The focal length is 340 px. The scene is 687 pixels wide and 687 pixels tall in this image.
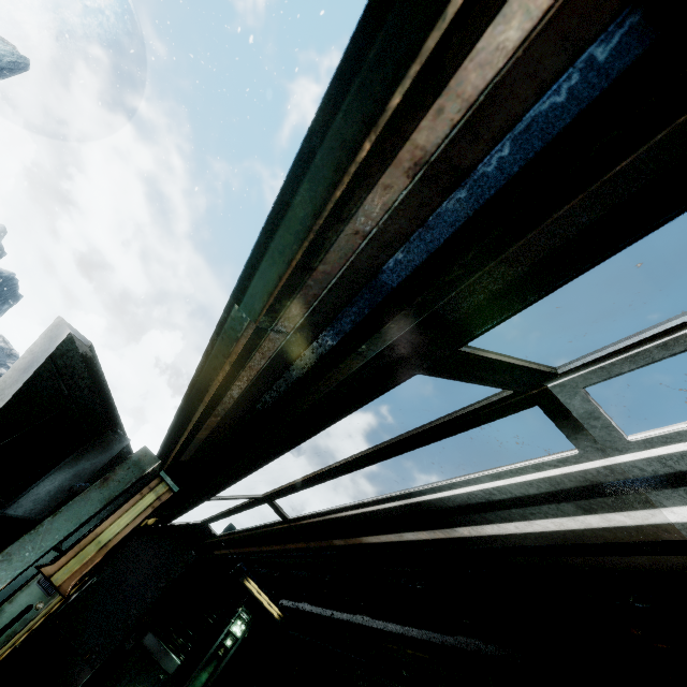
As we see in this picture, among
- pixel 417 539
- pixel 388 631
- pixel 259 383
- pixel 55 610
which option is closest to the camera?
pixel 259 383

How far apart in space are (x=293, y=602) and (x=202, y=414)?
10.2 meters

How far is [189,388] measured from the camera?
4.32 feet

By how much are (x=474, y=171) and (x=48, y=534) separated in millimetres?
2485

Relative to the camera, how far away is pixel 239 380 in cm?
115

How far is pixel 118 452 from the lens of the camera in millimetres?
2586

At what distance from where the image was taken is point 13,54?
50.8m

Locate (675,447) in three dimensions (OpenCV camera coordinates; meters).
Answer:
(1.28, 0.40, 1.32)

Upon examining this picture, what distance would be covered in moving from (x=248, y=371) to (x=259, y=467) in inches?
63.6

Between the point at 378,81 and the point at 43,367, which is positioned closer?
the point at 378,81

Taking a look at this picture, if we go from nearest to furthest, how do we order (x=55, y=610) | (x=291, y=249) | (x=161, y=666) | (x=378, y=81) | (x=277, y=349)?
(x=378, y=81), (x=291, y=249), (x=277, y=349), (x=55, y=610), (x=161, y=666)

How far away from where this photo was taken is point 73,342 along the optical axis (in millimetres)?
1814

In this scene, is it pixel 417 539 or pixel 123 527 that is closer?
pixel 123 527

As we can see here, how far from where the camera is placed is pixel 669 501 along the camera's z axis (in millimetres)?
1438

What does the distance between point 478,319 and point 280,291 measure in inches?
21.4

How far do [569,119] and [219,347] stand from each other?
94cm

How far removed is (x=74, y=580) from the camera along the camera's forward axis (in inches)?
64.6

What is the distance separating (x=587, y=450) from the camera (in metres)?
1.52

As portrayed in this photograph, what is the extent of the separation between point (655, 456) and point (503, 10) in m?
1.68

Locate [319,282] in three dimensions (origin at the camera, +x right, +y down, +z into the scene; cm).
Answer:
(-5, -13, 75)

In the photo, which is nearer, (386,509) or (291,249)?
(291,249)

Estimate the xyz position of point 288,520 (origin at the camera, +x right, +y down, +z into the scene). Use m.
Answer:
(-0.65, 2.08, 4.05)

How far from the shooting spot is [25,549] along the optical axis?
1.72 metres
